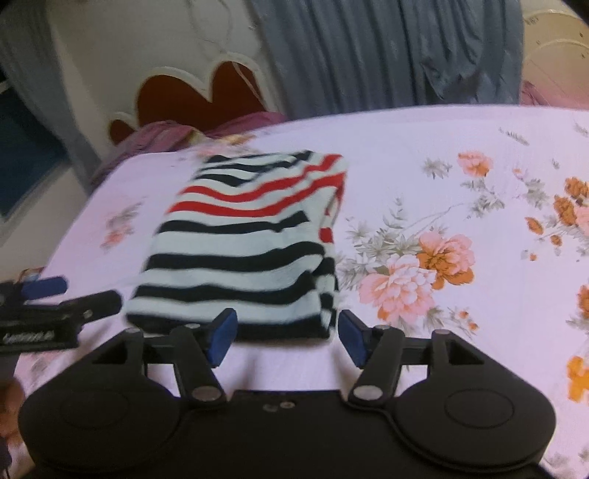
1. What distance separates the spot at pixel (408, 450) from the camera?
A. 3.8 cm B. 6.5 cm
A
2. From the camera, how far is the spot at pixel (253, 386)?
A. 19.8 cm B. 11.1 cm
A
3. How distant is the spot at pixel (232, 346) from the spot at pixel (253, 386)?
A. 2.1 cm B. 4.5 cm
B
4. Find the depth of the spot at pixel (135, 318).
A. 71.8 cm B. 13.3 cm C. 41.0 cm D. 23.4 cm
D
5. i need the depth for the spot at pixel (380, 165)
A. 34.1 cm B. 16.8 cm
A
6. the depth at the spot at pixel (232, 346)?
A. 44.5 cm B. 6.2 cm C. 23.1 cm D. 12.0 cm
C
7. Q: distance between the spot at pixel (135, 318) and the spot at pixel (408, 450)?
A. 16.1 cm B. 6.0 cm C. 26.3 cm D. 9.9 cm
C
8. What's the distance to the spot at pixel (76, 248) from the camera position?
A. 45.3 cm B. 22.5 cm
A
